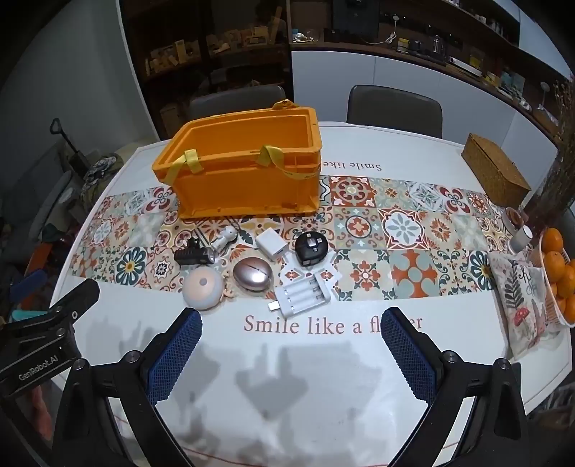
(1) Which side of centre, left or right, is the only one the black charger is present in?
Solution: left
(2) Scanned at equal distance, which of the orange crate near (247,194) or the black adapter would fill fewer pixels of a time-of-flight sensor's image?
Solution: the black adapter
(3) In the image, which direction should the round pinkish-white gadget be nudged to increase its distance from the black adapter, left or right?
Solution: left
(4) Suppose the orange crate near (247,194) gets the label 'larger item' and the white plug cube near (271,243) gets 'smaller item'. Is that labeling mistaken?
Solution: no
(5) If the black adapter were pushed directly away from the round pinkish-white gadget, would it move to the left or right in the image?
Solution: right
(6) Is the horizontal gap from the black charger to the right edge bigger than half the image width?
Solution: yes
